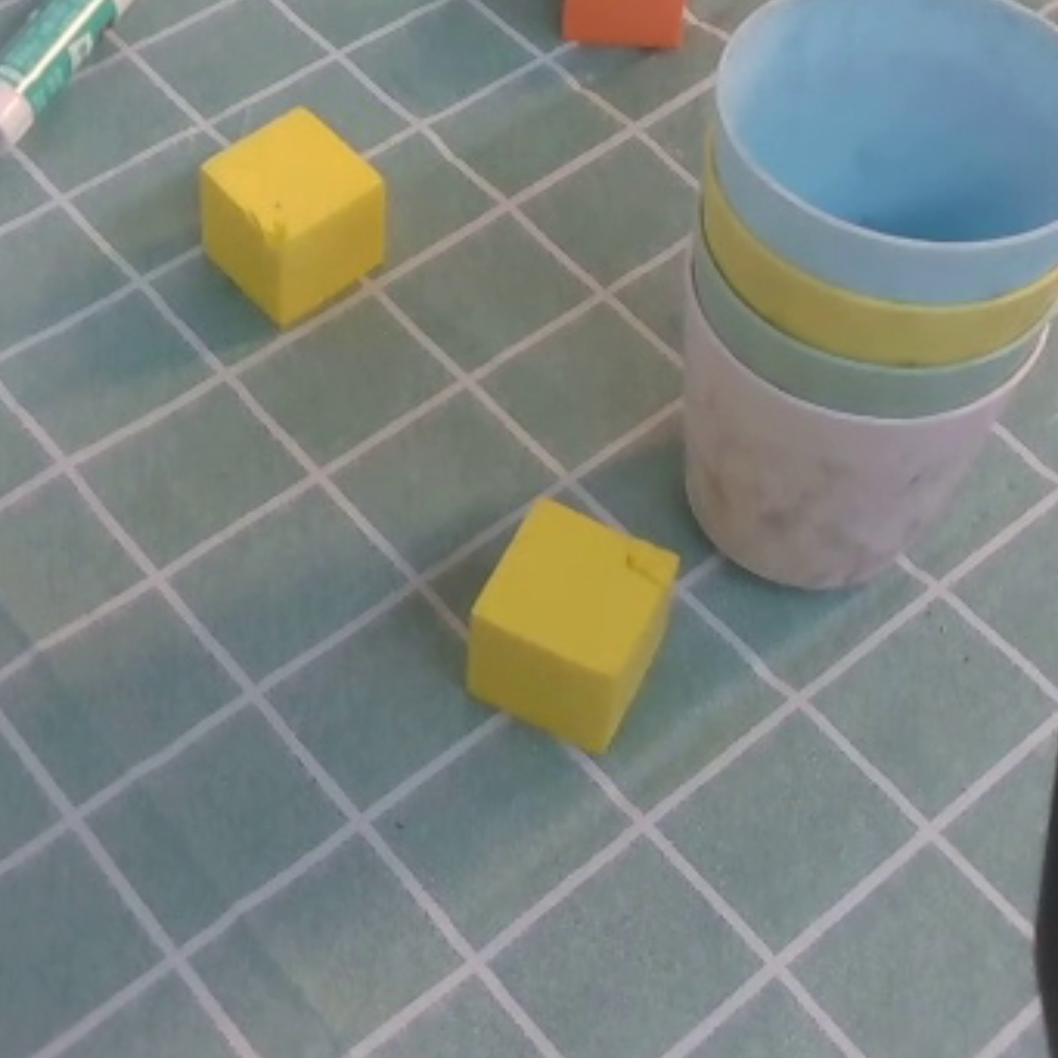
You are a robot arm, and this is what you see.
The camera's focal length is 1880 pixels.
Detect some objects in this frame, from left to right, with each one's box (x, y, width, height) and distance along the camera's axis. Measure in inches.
1. yellow cube: [202, 109, 183, 217], 18.7 in
2. yellow cube: [468, 500, 211, 254], 15.8 in
3. plastic cup: [683, 270, 363, 320], 16.1 in
4. plastic cup: [692, 233, 350, 186], 14.7 in

